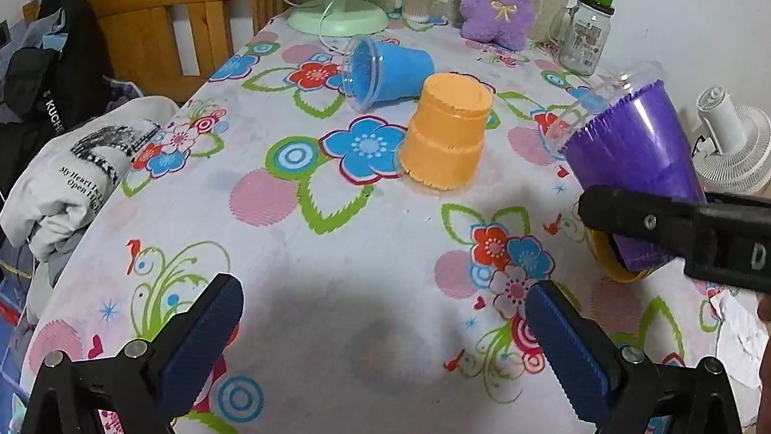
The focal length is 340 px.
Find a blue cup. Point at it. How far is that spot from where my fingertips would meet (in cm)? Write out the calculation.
Where the fingertips would meet: at (380, 267), depth ≈ 13.1 cm
Blue cup: at (384, 73), depth ≈ 31.1 cm
Ahead = object depth - fingertip depth = 31.1 - 13.1 = 18.0 cm
Right of the fingertips ≈ 0.3 cm
Down from the fingertips ≈ -13.5 cm
Straight-line distance = √(ahead² + right² + down²) = √(18.0² + 0.3² + (-13.5)²) = 22.5 cm
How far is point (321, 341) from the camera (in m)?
0.179
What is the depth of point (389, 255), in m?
0.227
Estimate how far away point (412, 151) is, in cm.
26.1
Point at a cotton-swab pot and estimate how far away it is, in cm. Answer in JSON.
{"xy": [420, 1], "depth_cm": 55.6}
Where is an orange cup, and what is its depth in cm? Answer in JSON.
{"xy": [445, 131], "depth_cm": 23.6}
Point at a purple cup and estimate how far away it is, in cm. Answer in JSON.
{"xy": [634, 148], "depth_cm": 10.9}
